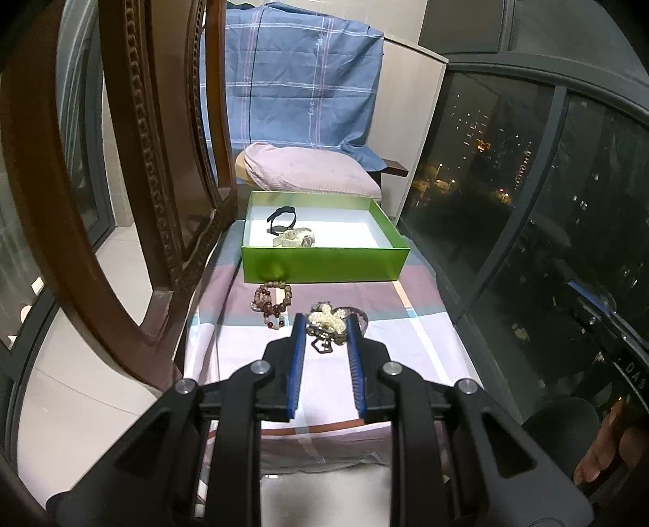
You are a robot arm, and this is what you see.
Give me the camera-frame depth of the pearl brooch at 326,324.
The depth of the pearl brooch at 326,324 is 12.3 centimeters.
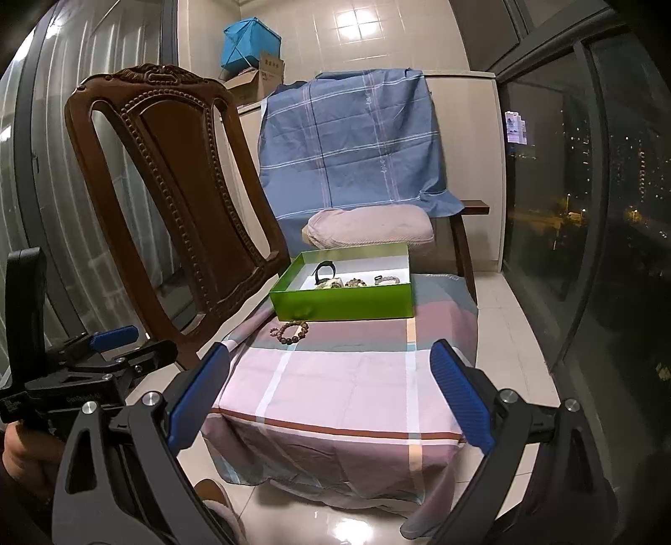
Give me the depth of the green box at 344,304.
The depth of the green box at 344,304 is 47.5 centimeters.
